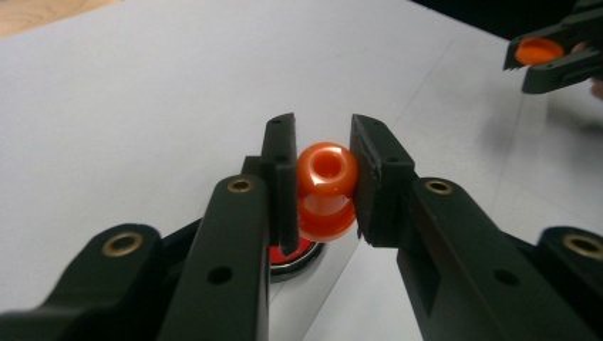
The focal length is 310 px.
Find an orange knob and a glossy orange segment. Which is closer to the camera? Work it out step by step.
Orange knob: at (327, 166), depth ~ 10.2 cm
Glossy orange segment: at (539, 50), depth ~ 22.0 cm
Comparison: 10.2 < 22.0
Answer: orange knob
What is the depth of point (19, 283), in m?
0.143
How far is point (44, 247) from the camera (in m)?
0.154
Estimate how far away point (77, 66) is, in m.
0.242
